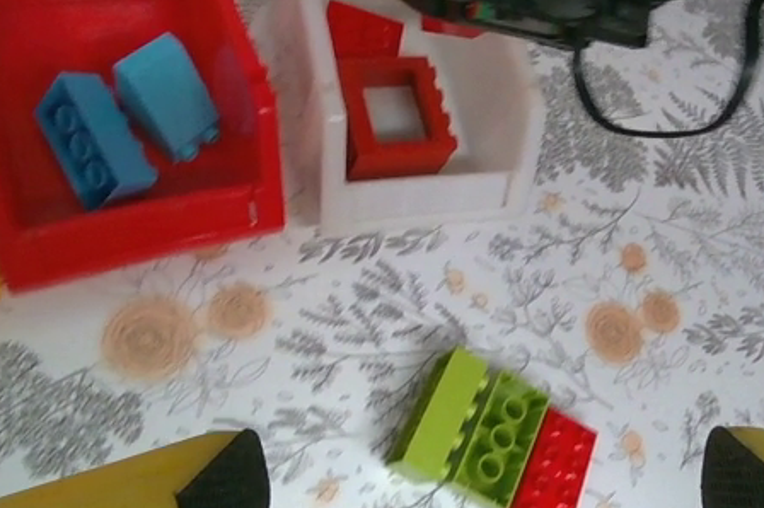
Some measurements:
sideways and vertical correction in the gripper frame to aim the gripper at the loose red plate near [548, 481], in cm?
3.7 cm right; 19.6 cm down.
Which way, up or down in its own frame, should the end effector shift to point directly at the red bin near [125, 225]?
Down.
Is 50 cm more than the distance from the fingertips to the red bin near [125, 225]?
Yep.
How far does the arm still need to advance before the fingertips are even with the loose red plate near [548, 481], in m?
0.175 m.
